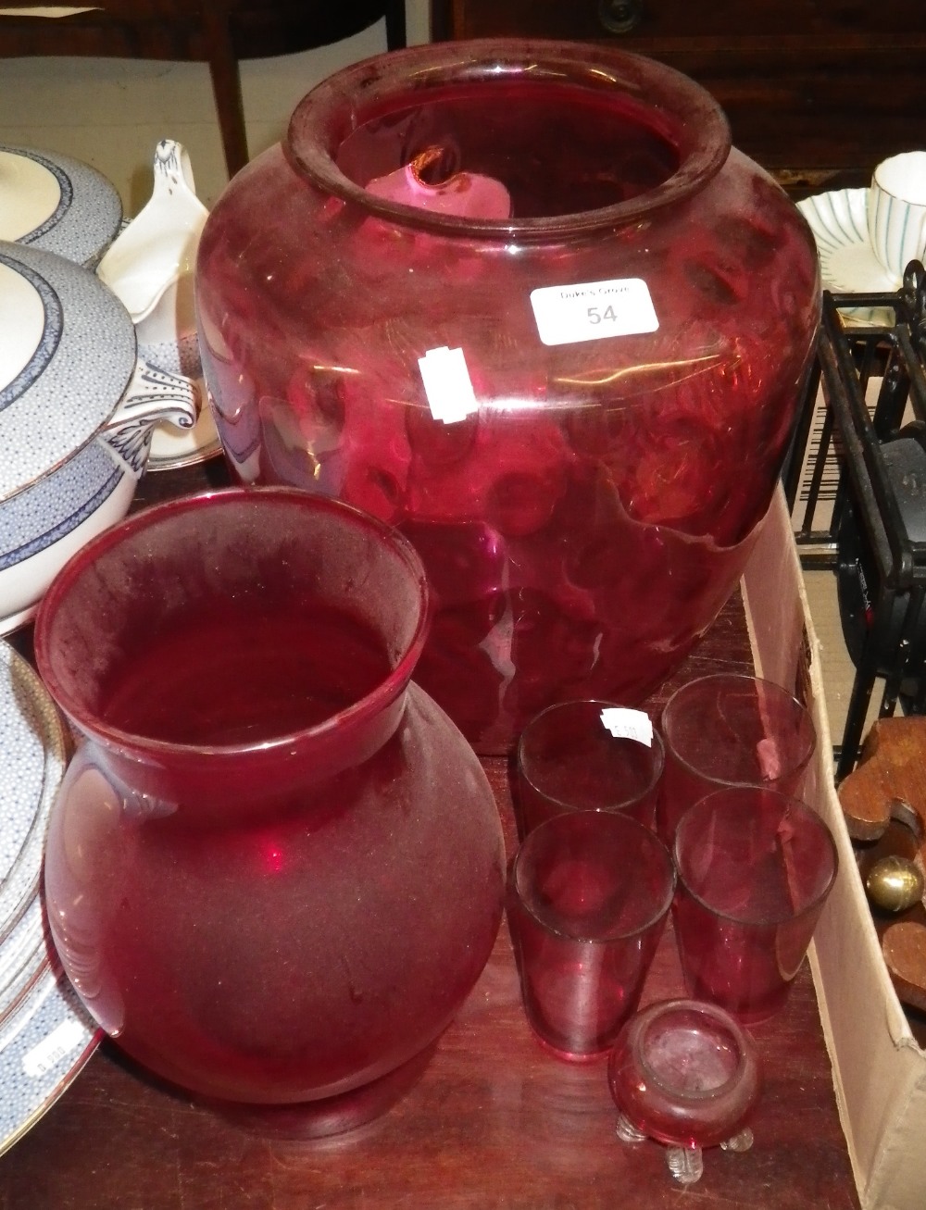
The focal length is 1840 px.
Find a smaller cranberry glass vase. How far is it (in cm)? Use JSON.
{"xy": [263, 808], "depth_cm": 68.9}
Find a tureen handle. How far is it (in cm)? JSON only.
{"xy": [148, 413], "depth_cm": 92.7}
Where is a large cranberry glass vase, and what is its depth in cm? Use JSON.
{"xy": [517, 350], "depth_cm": 78.3}
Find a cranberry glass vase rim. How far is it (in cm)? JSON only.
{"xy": [497, 63], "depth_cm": 92.3}
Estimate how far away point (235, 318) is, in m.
0.830
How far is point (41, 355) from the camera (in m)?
0.885
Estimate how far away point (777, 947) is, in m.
0.828
